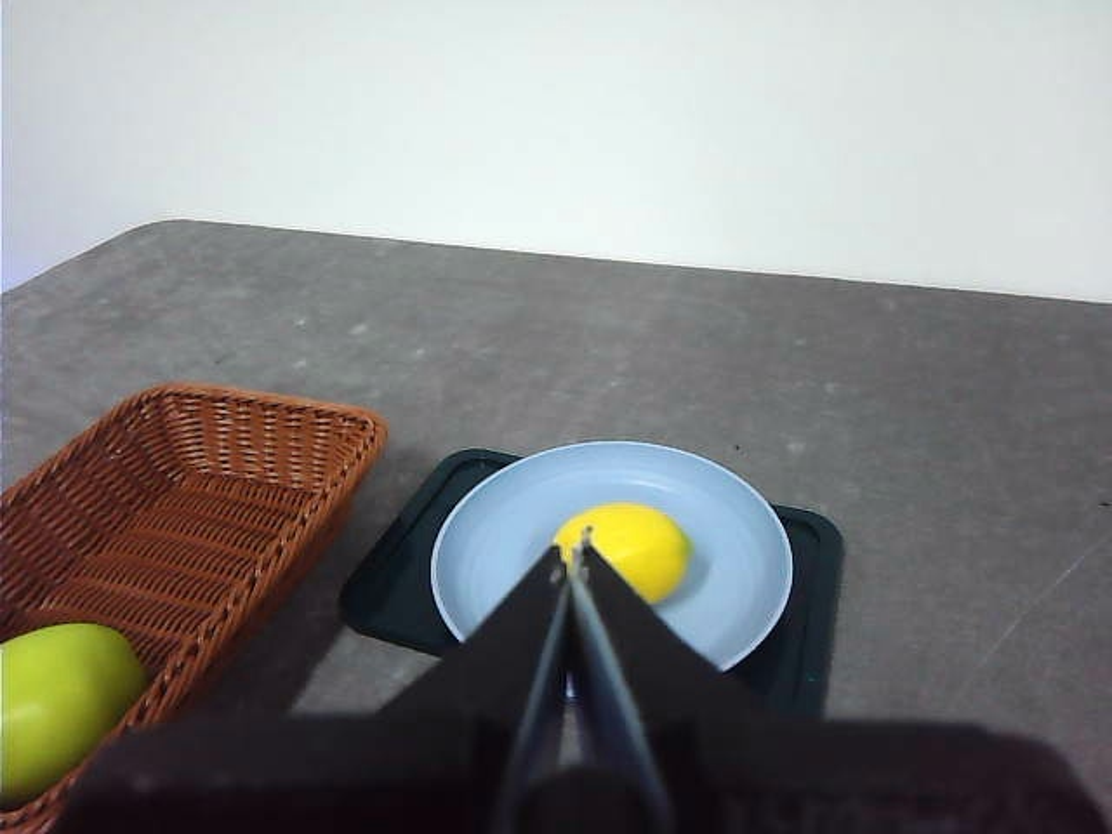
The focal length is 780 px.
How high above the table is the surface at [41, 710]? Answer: Relative to the table, the height of the surface at [41, 710] is 3.0 inches.
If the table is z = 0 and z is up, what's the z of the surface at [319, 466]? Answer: Measured up from the table, the surface at [319, 466] is at 1.1 inches.
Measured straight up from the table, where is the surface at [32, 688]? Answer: Measured up from the table, the surface at [32, 688] is at 3.2 inches.
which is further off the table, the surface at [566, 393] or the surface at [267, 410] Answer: The one that's higher is the surface at [267, 410].
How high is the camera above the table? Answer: The lens's height over the table is 13.6 inches.
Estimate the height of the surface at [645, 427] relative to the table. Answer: Relative to the table, the height of the surface at [645, 427] is 0.0 inches.
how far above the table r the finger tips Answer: The tool tip's height over the table is 9.9 inches.
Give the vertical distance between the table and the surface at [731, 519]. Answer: The surface at [731, 519] is 0.7 inches above the table.
